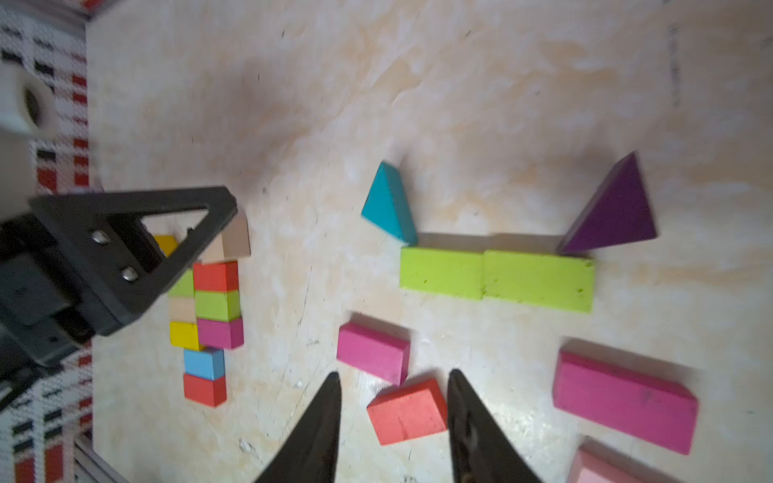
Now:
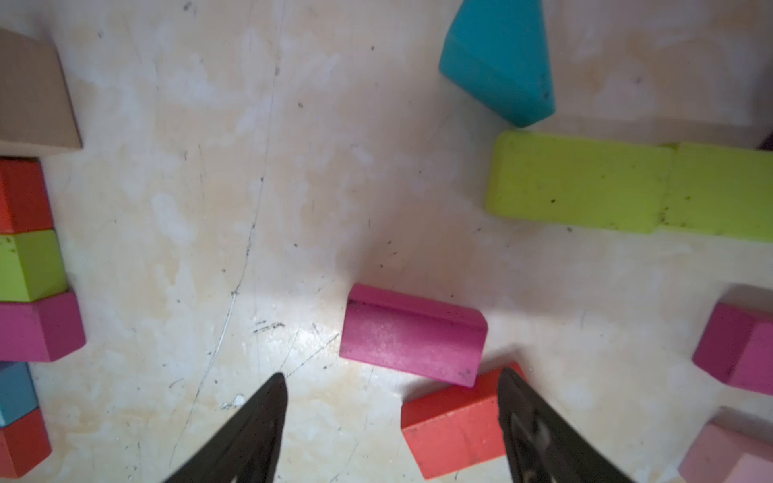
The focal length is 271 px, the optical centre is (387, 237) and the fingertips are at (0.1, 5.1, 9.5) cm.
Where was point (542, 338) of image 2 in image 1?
[447, 364]
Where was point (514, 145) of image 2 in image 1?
[403, 254]
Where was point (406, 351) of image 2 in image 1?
[365, 360]
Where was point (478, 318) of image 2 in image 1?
[404, 345]
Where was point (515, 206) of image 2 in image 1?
[408, 283]
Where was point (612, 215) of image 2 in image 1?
[456, 289]
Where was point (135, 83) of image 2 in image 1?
[269, 228]
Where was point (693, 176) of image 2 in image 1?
[495, 268]
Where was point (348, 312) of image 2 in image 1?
[338, 336]
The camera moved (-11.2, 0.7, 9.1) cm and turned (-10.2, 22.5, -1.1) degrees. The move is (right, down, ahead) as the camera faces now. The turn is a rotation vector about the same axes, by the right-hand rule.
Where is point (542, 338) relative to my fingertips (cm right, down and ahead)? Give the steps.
Same point in image 1: (447, 364)
Lens distortion: small
With the camera's turn undone = (447, 364) rotated by (10.2, -22.5, 1.1) degrees = (337, 308)
Shift in x = 337 − 542 = -205 px
Pixels from centre = 337 − 387 = -50 px
Depth = (focal length × move right − pixels from centre × move ahead) / shift = (271 × (-11.2) − (-50) × 9.1) / (-205) = (-3035.2 − (-455)) / (-205) = -2580.2 / (-205) = 12.6 cm
Right of the camera ≈ 7.2 cm
Down from the camera ≈ 4.4 cm
Offset = (right, down, depth) − fingertips = (7.2, 4.4, 12.6) − (0.1, 5.1, 9.5) = (7.1, -0.7, 3.1) cm
Would closing now pinch that exact spot? no
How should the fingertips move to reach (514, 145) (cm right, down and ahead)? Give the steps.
Same point in image 1: (403, 254)
Lens distortion: small
With the camera's turn undone = (403, 254) rotated by (10.2, -22.5, 1.1) degrees = (293, 204)
Shift in x = 293 − 514 = -221 px
Pixels from centre = 293 − 387 = -94 px
Depth = (focal length × move right − pixels from centre × move ahead) / shift = (271 × (-11.2) − (-94) × 9.1) / (-221) = (-3035.2 − (-855.4)) / (-221) = -2179.8 / (-221) = 9.9 cm
Right of the camera ≈ 4.6 cm
Down from the camera ≈ -3.1 cm
Offset = (right, down, depth) − fingertips = (4.6, -3.1, 9.9) − (0.1, 5.1, 9.5) = (4.5, -8.2, 0.4) cm
Would closing now pinch that exact spot? no
